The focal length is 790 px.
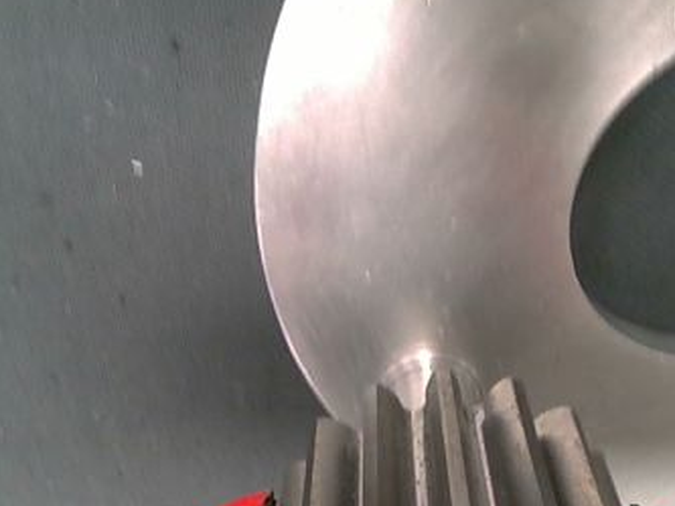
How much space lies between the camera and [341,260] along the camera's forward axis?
0.385ft

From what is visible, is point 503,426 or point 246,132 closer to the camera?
point 503,426

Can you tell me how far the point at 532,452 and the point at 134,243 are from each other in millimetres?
68

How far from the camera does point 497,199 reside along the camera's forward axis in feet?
0.37

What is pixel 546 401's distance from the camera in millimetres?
120

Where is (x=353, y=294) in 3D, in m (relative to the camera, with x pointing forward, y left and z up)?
(0.120, -0.003, -0.006)

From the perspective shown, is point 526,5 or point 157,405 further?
point 157,405

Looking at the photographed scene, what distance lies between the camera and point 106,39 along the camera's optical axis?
0.11 m

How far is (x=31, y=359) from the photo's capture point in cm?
12.9

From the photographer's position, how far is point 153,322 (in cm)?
12.6

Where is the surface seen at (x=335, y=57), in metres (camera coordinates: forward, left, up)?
(0.106, 0.000, 0.025)

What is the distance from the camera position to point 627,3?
0.10 metres

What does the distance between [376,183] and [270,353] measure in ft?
0.11

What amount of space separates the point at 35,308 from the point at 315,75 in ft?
0.19

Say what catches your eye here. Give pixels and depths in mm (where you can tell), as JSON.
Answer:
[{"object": "plate", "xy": [416, 148], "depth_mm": 110}, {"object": "short peg", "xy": [420, 387]}]

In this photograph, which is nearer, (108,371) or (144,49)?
(144,49)

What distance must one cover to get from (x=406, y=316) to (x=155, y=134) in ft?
0.15

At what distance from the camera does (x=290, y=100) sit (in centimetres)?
10.8
